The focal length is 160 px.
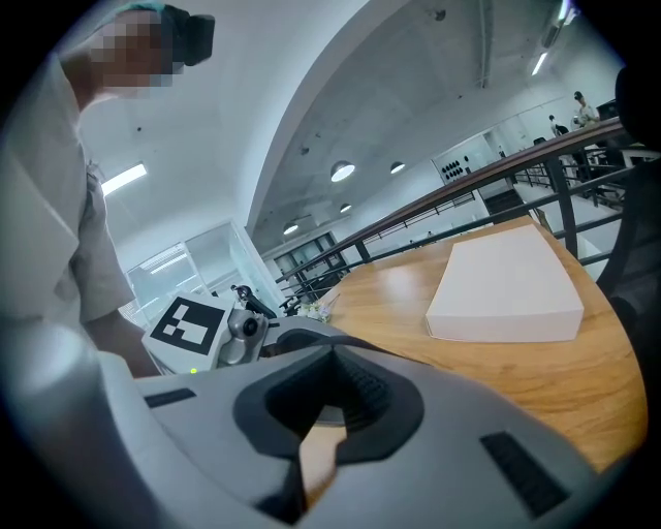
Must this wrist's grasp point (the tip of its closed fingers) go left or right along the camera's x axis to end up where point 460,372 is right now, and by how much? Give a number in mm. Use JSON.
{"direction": "right", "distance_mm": 190}

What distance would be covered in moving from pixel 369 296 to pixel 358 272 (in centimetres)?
40.6

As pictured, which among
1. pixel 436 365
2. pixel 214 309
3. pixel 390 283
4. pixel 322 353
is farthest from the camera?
pixel 390 283

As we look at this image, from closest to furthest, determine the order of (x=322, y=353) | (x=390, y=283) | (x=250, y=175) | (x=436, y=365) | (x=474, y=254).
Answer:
(x=322, y=353)
(x=436, y=365)
(x=474, y=254)
(x=390, y=283)
(x=250, y=175)

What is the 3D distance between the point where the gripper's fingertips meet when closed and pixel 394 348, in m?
0.246

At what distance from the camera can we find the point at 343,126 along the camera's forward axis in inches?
101.00

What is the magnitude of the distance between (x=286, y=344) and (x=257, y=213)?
2.689m

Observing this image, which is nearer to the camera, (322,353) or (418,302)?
(322,353)

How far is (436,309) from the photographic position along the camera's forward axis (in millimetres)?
238

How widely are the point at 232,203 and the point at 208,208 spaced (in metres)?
0.449

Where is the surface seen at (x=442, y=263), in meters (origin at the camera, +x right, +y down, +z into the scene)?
(0.372, -0.017, 0.472)

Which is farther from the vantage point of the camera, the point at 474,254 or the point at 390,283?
the point at 390,283

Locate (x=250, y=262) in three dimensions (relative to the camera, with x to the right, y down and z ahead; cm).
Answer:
(-148.9, -10.9, 260.9)

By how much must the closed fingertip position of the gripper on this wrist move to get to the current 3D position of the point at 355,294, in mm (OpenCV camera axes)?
(102, 58, 554)

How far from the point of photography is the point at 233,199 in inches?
92.39

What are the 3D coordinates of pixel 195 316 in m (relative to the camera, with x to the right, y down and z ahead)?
(-0.121, 0.042, 0.108)

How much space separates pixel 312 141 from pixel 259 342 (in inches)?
141.67

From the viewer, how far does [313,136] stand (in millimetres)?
2494

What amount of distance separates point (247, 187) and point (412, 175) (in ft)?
16.608

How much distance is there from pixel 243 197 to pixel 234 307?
101.48 inches

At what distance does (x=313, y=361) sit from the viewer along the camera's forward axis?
0.083 meters

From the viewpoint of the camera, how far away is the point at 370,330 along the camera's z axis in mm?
387

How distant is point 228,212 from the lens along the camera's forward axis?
240.5cm

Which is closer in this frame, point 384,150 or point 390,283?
point 390,283

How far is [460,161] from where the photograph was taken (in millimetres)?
3889

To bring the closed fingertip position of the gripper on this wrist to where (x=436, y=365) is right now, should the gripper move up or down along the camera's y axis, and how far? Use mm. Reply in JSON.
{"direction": "down", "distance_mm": 100}

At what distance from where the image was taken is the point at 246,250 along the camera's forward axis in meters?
2.496
